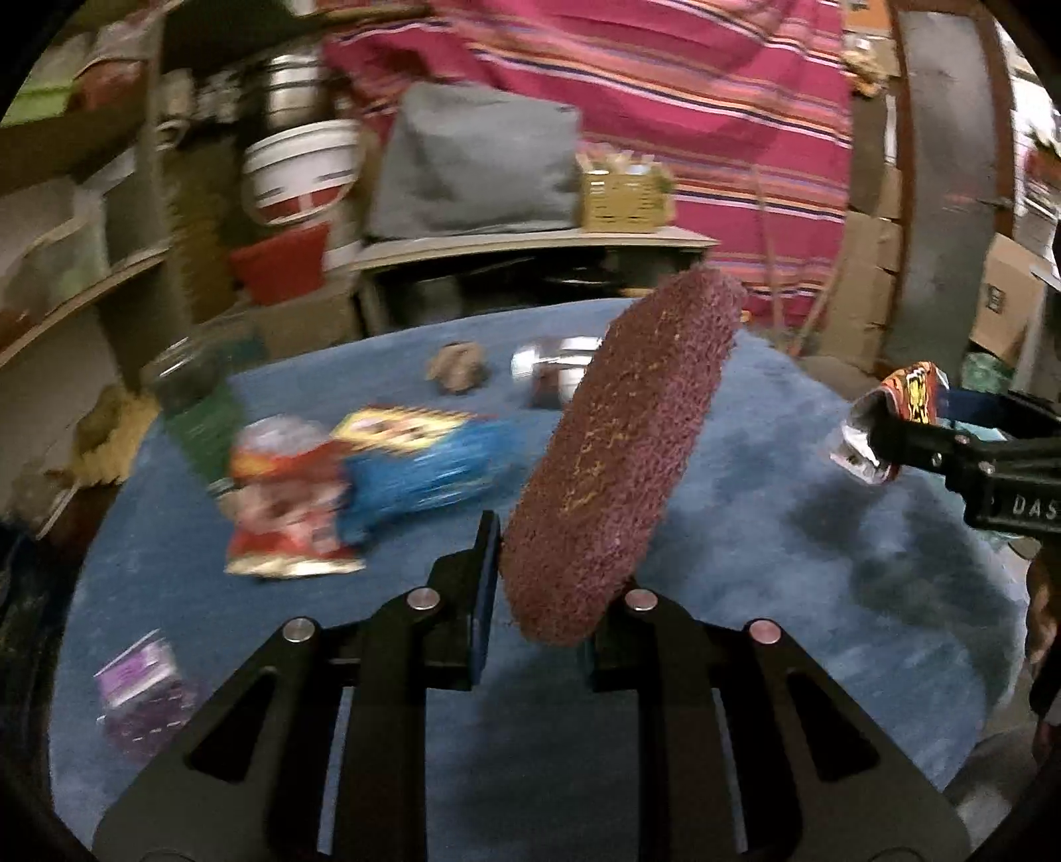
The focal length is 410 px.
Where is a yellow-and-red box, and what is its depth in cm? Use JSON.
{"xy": [405, 422], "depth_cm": 29.2}
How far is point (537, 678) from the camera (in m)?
0.157
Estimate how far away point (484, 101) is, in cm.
66.3
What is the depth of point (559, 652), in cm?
16.7
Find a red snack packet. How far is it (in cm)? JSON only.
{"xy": [286, 511], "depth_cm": 19.3}
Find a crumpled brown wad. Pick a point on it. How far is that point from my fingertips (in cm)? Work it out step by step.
Where the fingertips would meet: at (530, 529), depth ~ 13.1 cm
Crumpled brown wad: at (458, 365), depth ~ 34.1 cm
Forward = object depth - fingertip depth = 34.1 - 13.1 = 21.0 cm
Right of the fingertips ~ -6.1 cm
Down from the fingertips ~ -8.3 cm
Distance = sqrt(forward**2 + right**2 + down**2) = sqrt(21.0**2 + (-6.1)**2 + (-8.3)**2) = 23.4 cm
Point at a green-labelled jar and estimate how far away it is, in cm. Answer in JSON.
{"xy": [199, 405], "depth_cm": 18.3}
